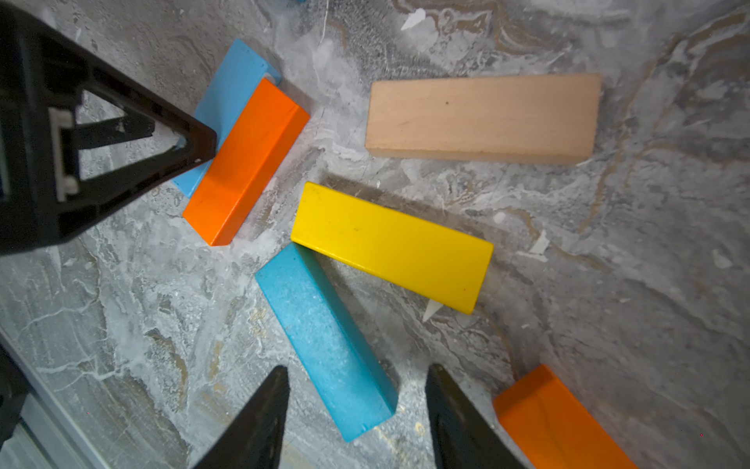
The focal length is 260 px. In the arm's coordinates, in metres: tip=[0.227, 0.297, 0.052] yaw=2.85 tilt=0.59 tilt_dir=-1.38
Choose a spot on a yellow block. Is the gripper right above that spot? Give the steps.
Yellow block: pixel (390, 247)
Going straight down, the gripper lands at: (385, 342)
Error right in the image ≈ 0.005 m
Error up in the image ≈ 0.045 m
Image right, in the arm's axes = (cos(yaw), sin(yaw)) = (cos(2.85), sin(2.85)) = (-0.958, 0.287)
Image up, in the arm's axes = (-sin(yaw), cos(yaw)) = (-0.287, -0.958)
Move = error right × image right + error up × image up = 0.005 × (-0.958, 0.287) + 0.045 × (-0.287, -0.958) = (-0.018, -0.042) m
Goal = tip + move = (0.227, 0.297) + (-0.018, -0.042) = (0.209, 0.255) m
Length of the move = √((-0.018)² + (-0.042)²) = 0.046 m
Lined up (within 0.02 m)? 0.046 ≥ 0.02, so no
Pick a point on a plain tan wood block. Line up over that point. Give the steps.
Plain tan wood block: pixel (483, 118)
Going straight down, the gripper lands at: (385, 342)
Error right in the image ≈ 0.044 m
Error up in the image ≈ 0.096 m
Image right, in the arm's axes = (cos(yaw), sin(yaw)) = (cos(2.85), sin(2.85)) = (-0.958, 0.287)
Image up, in the arm's axes = (-sin(yaw), cos(yaw)) = (-0.287, -0.958)
Move = error right × image right + error up × image up = 0.044 × (-0.958, 0.287) + 0.096 × (-0.287, -0.958) = (-0.070, -0.079) m
Goal = tip + move = (0.227, 0.297) + (-0.070, -0.079) = (0.157, 0.218) m
Length of the move = √((-0.070)² + (-0.079)²) = 0.106 m
Lined up already (within 0.02 m)? 0.106 ≥ 0.02, so no
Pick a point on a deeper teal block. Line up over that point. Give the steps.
Deeper teal block: pixel (324, 345)
Going straight down, the gripper lands at: (385, 342)
Error right in the image ≈ -0.027 m
Error up in the image ≈ 0.000 m
Image right, in the arm's axes = (cos(yaw), sin(yaw)) = (cos(2.85), sin(2.85)) = (-0.958, 0.287)
Image up, in the arm's axes = (-sin(yaw), cos(yaw)) = (-0.287, -0.958)
Move = error right × image right + error up × image up = -0.027 × (-0.958, 0.287) + 0.000 × (-0.287, -0.958) = (0.026, -0.008) m
Goal = tip + move = (0.227, 0.297) + (0.026, -0.008) = (0.253, 0.289) m
Length of the move = √(0.026² + (-0.008)²) = 0.027 m
Lined up already (within 0.02 m)? 0.027 ≥ 0.02, so no
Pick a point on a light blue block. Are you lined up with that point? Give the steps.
Light blue block: pixel (227, 93)
Going straight down, the gripper lands at: (385, 342)
Error right in the image ≈ -0.088 m
Error up in the image ≈ 0.125 m
Image right, in the arm's axes = (cos(yaw), sin(yaw)) = (cos(2.85), sin(2.85)) = (-0.958, 0.287)
Image up, in the arm's axes = (-sin(yaw), cos(yaw)) = (-0.287, -0.958)
Move = error right × image right + error up × image up = -0.088 × (-0.958, 0.287) + 0.125 × (-0.287, -0.958) = (0.048, -0.145) m
Goal = tip + move = (0.227, 0.297) + (0.048, -0.145) = (0.275, 0.152) m
Length of the move = √(0.048² + (-0.145)²) = 0.153 m
Lined up (within 0.02 m)? 0.153 ≥ 0.02, so no
